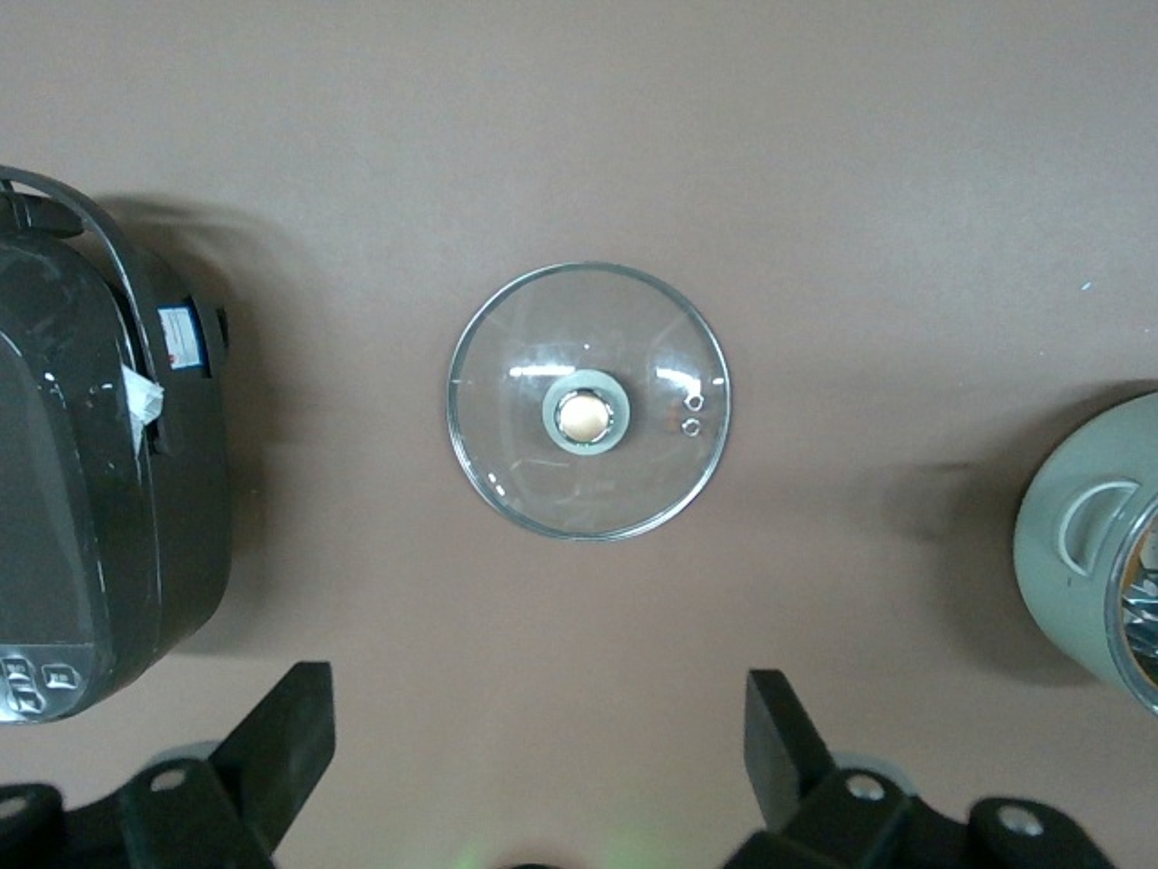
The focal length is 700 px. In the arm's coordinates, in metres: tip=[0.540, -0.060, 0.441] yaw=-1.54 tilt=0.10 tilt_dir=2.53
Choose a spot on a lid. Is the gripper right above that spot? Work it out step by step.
Lid: pixel (590, 401)
Going straight down, the gripper lands at: (602, 437)
Gap right in the image ≈ -0.008 m
Gap up in the image ≈ 0.028 m
Image right, in the arm's axes = (cos(yaw), sin(yaw)) = (cos(-1.54), sin(-1.54)) = (0.031, -1.000)
Image up, in the arm's axes = (-sin(yaw), cos(yaw)) = (1.000, 0.031)
Move = gap right · image right + gap up · image up = -0.008 · (0.031, -1.000) + 0.028 · (1.000, 0.031) = (0.028, 0.009) m
New position = tip + move = (0.540, -0.060) + (0.028, 0.009) = (0.568, -0.051) m
Length of the move = √(0.028² + 0.009²) = 0.029 m
Lined up (within 0.02 m)? 0.029 ≥ 0.02, so no
